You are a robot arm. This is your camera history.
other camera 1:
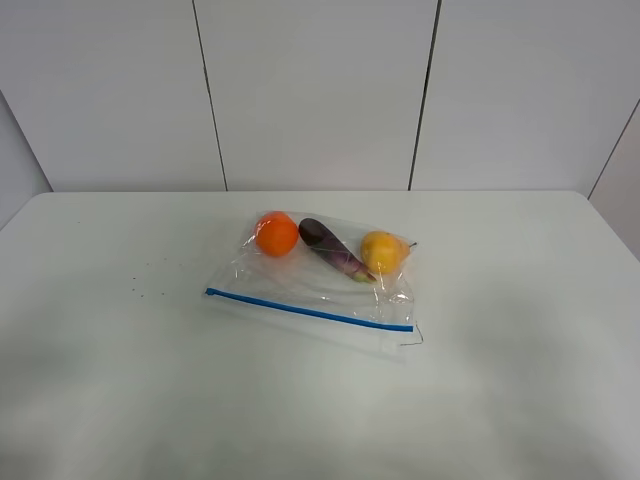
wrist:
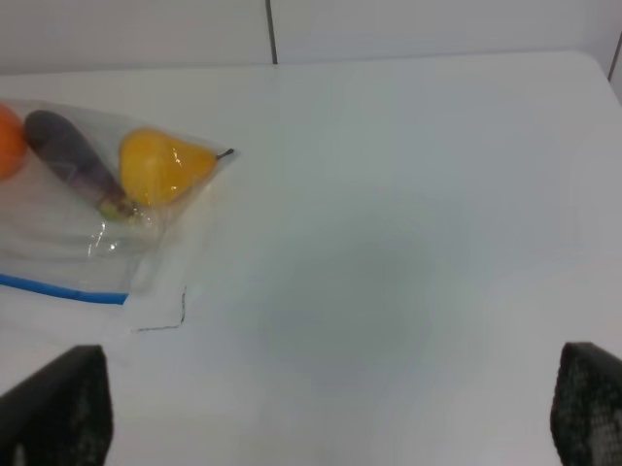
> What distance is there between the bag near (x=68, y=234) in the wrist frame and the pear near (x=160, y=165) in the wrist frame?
approx. 4.1 inches
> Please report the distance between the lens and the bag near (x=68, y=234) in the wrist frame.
approx. 20.9 inches
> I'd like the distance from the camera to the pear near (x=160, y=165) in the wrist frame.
approx. 20.9 inches
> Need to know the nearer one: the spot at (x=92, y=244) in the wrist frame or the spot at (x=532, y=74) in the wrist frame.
the spot at (x=92, y=244) in the wrist frame
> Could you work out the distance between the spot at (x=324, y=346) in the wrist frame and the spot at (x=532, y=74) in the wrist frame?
approx. 15.6 inches
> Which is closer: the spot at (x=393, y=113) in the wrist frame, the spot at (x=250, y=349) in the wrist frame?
the spot at (x=250, y=349) in the wrist frame
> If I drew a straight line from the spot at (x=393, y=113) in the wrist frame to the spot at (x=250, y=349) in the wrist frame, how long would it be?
approx. 12.1 inches
